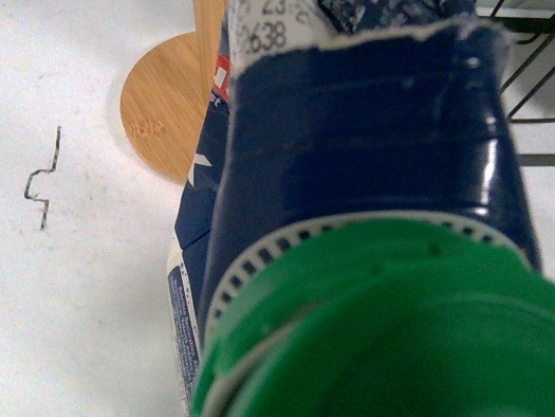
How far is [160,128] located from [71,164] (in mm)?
60

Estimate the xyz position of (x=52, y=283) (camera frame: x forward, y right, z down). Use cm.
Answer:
(22.3, -12.2, 4.0)

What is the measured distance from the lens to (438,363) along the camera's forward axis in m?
0.058

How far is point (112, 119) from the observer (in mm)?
275

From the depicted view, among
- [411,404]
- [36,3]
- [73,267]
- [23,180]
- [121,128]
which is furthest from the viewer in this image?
[36,3]

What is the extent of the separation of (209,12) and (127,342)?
169 mm

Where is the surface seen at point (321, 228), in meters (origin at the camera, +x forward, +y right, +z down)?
(0.061, 0.006, 0.003)

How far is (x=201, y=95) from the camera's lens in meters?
0.272

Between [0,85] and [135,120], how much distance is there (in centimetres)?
10.5

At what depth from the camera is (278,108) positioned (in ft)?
0.202

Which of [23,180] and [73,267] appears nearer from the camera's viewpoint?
[73,267]

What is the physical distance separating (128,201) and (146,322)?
7.4 cm

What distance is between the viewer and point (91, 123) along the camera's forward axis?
0.272 meters

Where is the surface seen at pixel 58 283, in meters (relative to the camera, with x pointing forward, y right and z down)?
(0.224, -0.119, 0.040)

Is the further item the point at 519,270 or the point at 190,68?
the point at 190,68

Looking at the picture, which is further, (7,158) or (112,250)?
(7,158)

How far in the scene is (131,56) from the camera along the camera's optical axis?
11.84 inches

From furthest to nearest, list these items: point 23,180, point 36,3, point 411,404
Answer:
1. point 36,3
2. point 23,180
3. point 411,404

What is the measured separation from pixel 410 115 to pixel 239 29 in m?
0.028

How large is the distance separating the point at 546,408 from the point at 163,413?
182 millimetres

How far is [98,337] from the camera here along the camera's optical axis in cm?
21.3

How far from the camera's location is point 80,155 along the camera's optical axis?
26.1cm

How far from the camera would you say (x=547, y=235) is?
26.6 centimetres
